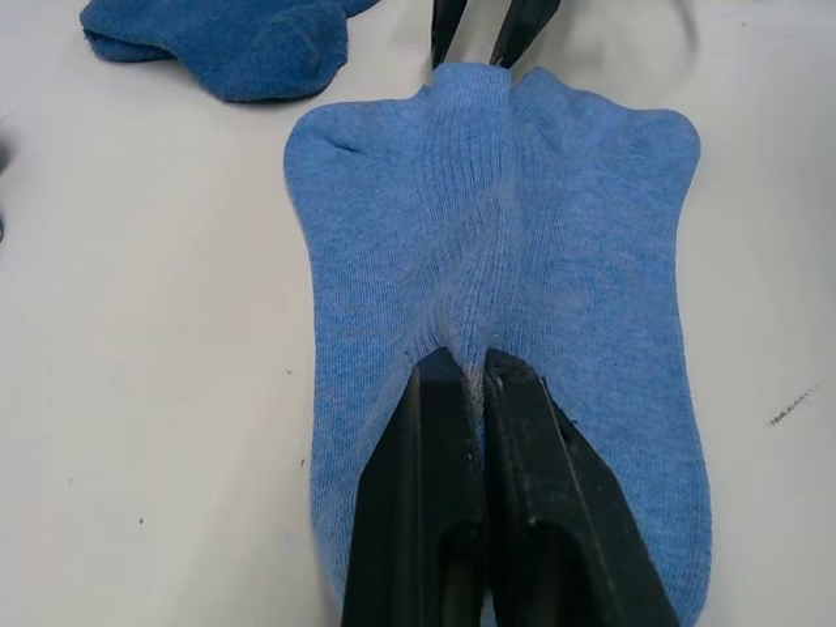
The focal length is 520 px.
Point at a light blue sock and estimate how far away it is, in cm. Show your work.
Pixel: (477, 216)
Endpoints: (318, 352), (681, 341)
Apparent span = √((681 − 318)² + (352 − 341)²) = 363 px
Real span ≈ 9.1 cm
Distance = focal length × real span / apparent span = 520 × 9.1 / 363 = 13.0 cm
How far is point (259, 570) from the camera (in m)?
0.13
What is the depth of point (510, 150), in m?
0.15
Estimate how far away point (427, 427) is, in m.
0.07
